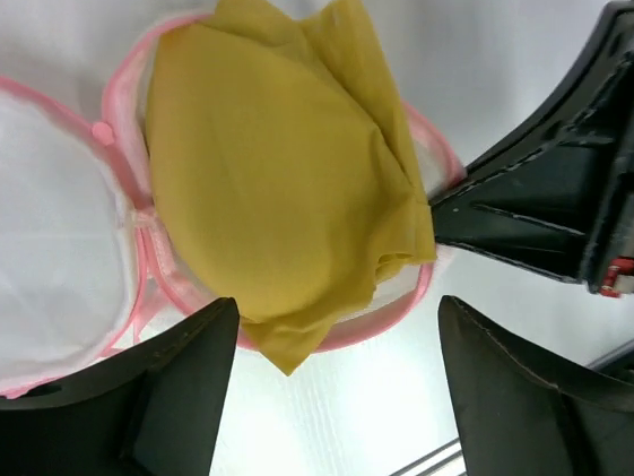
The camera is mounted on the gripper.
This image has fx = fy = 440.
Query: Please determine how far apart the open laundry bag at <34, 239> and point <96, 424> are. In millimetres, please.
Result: 193mm
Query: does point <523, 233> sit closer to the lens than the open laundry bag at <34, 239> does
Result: yes
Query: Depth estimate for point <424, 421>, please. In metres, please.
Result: 0.365m
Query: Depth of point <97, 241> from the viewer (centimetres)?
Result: 23.3cm
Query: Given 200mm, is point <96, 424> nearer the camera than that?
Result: yes
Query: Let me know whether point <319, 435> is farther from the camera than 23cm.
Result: yes
